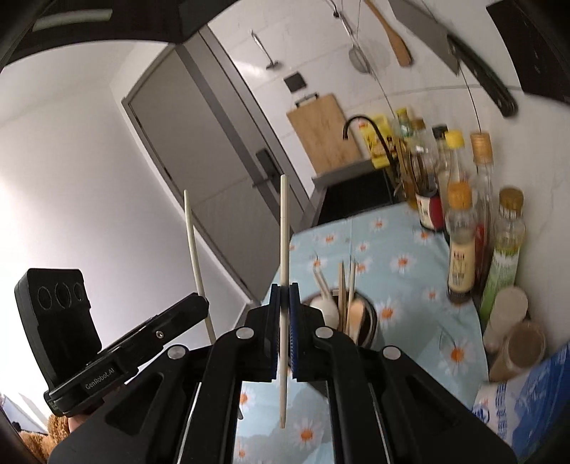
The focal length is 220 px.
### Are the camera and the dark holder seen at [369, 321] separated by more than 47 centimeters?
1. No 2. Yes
1.

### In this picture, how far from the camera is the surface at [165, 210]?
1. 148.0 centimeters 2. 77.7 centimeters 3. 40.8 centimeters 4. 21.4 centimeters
1.

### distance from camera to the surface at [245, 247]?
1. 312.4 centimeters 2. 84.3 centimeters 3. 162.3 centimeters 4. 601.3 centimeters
3.

